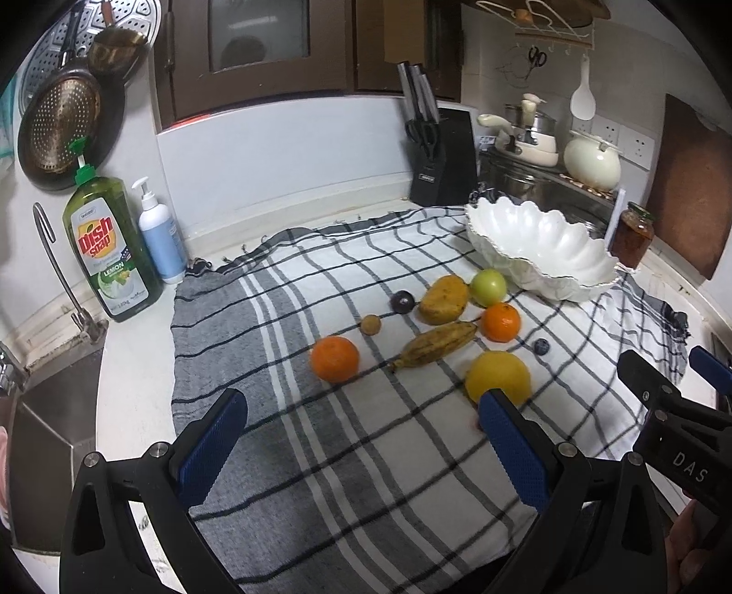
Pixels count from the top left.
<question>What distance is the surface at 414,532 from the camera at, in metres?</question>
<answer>0.159 metres from the camera.</answer>
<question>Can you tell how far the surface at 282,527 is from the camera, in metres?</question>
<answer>Around 0.160 metres.</answer>
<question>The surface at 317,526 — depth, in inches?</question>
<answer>The depth is 6.4 inches.</answer>
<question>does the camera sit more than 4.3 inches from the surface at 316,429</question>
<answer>Yes.</answer>
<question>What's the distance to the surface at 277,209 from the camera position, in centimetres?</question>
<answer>Around 49.8 centimetres.</answer>
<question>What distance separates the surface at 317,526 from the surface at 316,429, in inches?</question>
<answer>~3.4 inches</answer>
